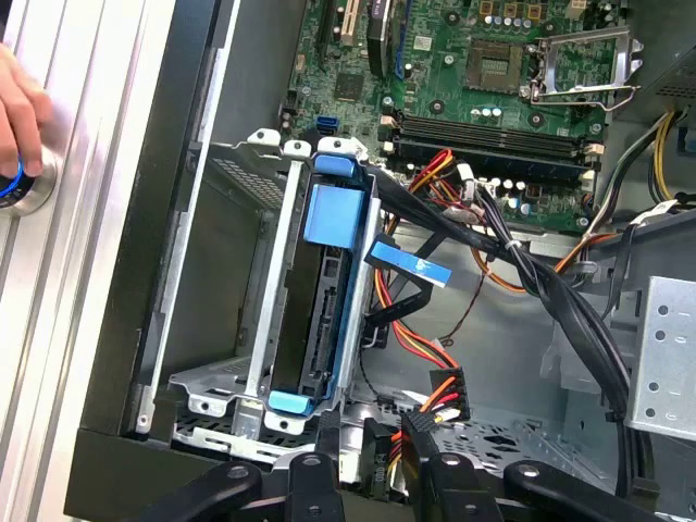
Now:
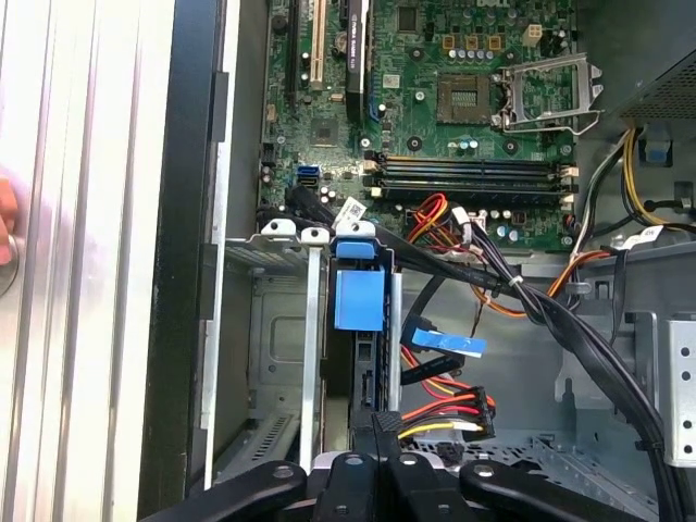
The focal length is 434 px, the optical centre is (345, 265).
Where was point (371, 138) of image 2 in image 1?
[394, 97]
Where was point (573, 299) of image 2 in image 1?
[578, 278]
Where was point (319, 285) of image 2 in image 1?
[295, 199]
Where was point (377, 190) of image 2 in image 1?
[390, 145]
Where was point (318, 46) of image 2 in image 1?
[353, 1]
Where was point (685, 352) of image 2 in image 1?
[663, 311]
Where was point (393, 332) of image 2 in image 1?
[362, 252]
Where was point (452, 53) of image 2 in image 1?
[488, 19]
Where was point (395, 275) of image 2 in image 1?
[373, 200]
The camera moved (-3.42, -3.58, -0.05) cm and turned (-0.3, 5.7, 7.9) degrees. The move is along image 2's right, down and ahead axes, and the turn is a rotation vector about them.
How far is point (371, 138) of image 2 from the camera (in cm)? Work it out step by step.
Match in image 1: (394, 97)
Lens distortion: small
Corrected for the turn = (394, 97) rotated by (0.3, -5.7, -7.9) degrees = (327, 93)
Parallax in y = 93 - 138 = -45 px
Pixels from centre = 93 - 265 = -172 px
Depth = (focal length × move down - pixels from centre × move ahead) / parallax = (434 × (-3.58) - (-172) × (-0.05)) / (-45) = (-1553.72 - 8.6) / (-45) = -1562.32 / (-45) = 34.7 cm
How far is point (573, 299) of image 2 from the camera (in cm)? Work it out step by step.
Match in image 1: (578, 278)
Lens distortion: small
Corrected for the turn = (578, 278) rotated by (0.3, -5.7, -7.9) degrees = (525, 247)
Parallax in y = 247 - 299 = -52 px
Pixels from centre = 247 - 265 = -18 px
Depth = (focal length × move down - pixels from centre × move ahead) / parallax = (434 × (-3.58) - (-18) × (-0.05)) / (-52) = (-1553.72 - 0.9) / (-52) = -1554.62 / (-52) = 29.9 cm
